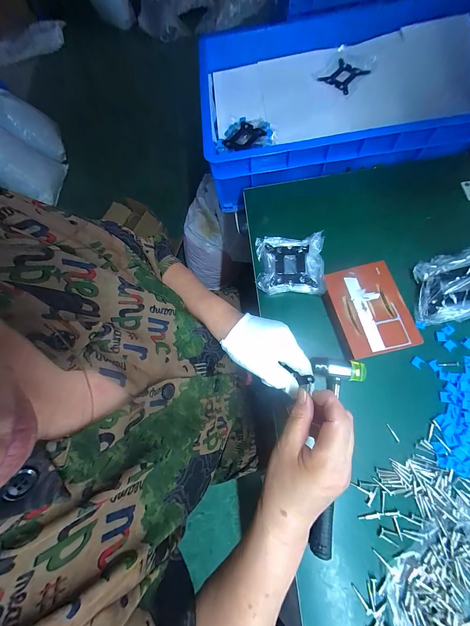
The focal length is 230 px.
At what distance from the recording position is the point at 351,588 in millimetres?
279

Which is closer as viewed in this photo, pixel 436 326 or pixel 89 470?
pixel 89 470

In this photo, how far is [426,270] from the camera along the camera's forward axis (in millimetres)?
364

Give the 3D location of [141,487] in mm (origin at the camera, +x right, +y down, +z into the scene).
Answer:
(-81, 151, 196)

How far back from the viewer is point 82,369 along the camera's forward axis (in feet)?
0.57

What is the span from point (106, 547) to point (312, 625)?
30.2 cm

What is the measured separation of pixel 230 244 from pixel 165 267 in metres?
0.58

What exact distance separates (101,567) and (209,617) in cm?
15.5

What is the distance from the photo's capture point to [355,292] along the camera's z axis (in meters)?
0.35

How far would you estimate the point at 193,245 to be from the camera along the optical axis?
3.278 feet

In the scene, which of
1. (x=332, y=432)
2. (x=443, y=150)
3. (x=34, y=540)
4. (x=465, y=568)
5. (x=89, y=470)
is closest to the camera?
(x=34, y=540)

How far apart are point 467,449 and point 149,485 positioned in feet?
1.31

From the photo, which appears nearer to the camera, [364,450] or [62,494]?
[62,494]

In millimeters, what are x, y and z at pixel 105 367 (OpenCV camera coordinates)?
(-107, 45, 187)

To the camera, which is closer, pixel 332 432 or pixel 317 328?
pixel 332 432

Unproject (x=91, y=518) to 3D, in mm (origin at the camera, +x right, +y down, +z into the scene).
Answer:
(-101, 145, 160)

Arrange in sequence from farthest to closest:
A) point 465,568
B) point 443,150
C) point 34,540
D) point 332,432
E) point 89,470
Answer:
point 443,150
point 465,568
point 332,432
point 89,470
point 34,540

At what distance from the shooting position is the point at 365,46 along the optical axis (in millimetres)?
585

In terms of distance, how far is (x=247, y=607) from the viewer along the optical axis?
0.671 feet

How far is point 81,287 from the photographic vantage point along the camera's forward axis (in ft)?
0.66

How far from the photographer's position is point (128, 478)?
0.17 meters

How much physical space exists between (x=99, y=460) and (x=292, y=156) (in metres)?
0.53

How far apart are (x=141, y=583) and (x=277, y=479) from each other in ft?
0.46
